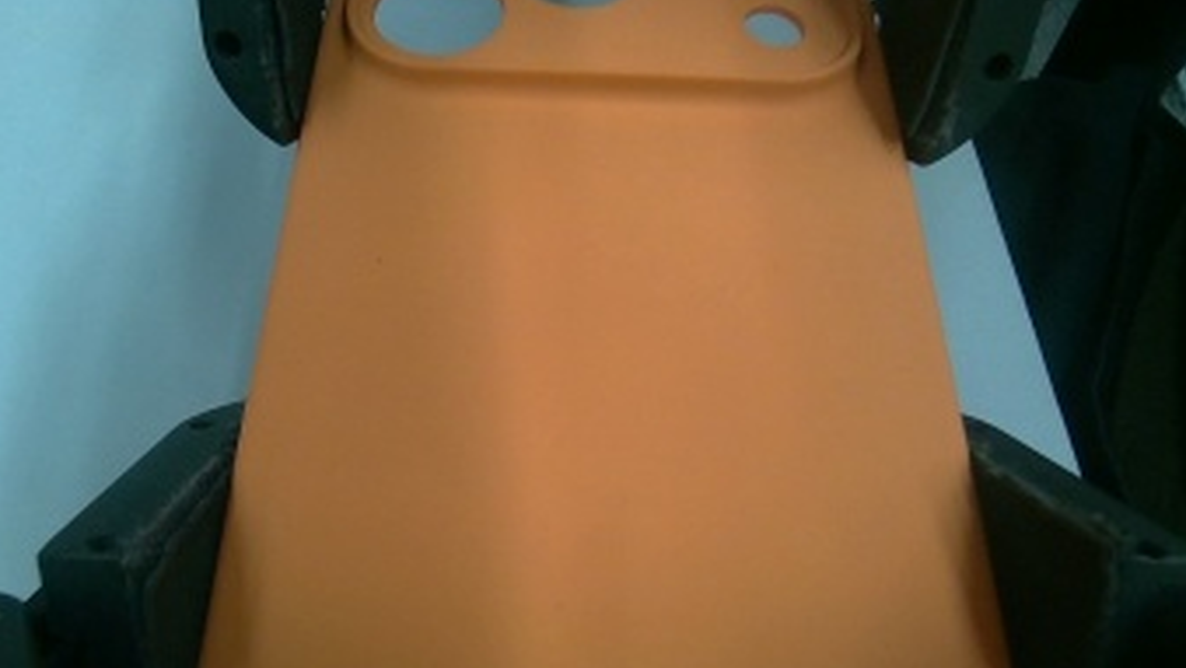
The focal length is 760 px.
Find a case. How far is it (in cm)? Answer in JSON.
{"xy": [606, 428], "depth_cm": 7.2}
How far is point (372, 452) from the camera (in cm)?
7.0
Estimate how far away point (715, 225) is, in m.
0.081
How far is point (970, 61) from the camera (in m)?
0.081
